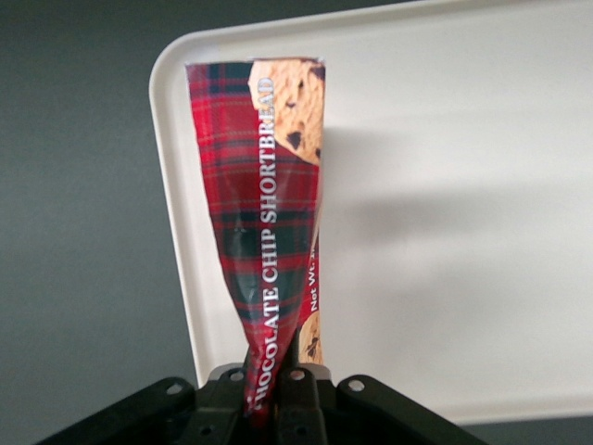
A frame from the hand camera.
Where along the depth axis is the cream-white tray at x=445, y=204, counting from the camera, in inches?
9
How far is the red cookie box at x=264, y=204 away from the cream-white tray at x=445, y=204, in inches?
7
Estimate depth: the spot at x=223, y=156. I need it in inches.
3
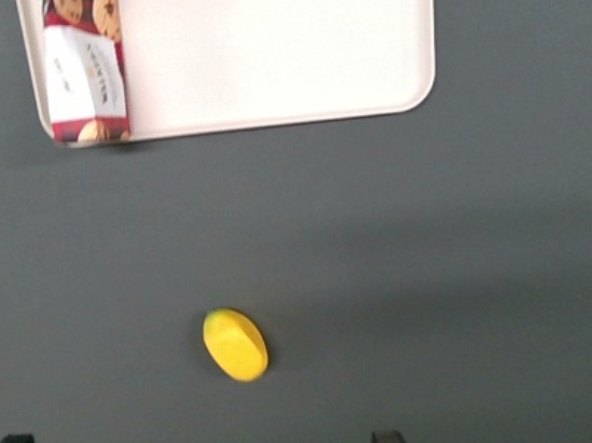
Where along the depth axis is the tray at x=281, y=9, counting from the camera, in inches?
21
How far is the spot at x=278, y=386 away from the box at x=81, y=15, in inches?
16
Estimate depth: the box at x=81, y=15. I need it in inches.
19
